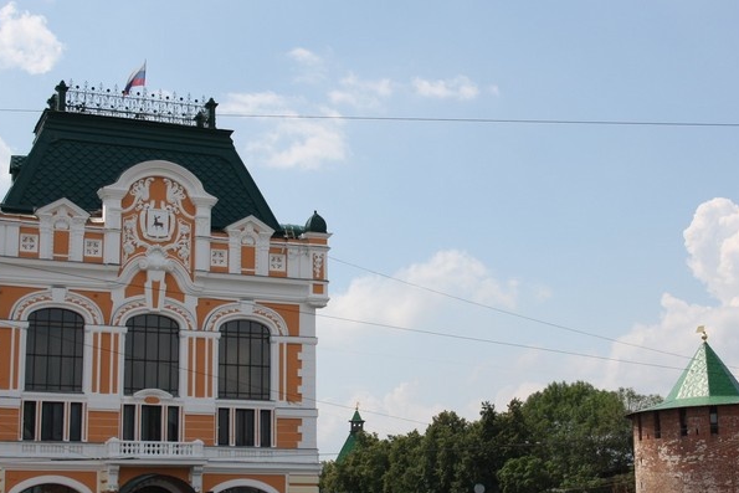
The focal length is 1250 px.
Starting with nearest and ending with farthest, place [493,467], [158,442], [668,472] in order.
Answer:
[158,442], [668,472], [493,467]

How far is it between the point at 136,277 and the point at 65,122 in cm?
810

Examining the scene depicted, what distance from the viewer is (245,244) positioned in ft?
191

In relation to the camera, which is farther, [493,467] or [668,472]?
[493,467]

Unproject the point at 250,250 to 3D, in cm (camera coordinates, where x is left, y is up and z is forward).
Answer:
(551, -18, 5824)

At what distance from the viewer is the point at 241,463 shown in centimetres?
5577

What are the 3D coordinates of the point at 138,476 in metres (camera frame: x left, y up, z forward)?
(9.84, -9.80, 53.49)

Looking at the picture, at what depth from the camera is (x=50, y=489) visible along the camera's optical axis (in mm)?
52979

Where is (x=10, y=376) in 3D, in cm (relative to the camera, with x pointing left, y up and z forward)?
(1501, -547, 5293)

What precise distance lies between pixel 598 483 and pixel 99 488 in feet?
119

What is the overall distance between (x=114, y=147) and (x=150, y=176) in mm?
2810

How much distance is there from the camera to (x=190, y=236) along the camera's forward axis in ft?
188

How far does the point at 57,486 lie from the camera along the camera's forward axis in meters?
53.0

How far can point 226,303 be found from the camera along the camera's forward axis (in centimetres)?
5719

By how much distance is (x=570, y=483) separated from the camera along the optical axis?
77887mm

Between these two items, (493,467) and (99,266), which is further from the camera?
(493,467)

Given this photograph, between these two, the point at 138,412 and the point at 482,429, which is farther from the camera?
the point at 482,429

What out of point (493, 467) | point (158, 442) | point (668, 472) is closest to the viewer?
point (158, 442)

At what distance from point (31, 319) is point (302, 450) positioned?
1323 cm

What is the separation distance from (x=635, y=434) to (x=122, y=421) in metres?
29.2

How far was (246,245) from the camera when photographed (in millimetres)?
58194

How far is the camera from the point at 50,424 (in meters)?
53.4

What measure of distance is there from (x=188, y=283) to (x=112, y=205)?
4778mm
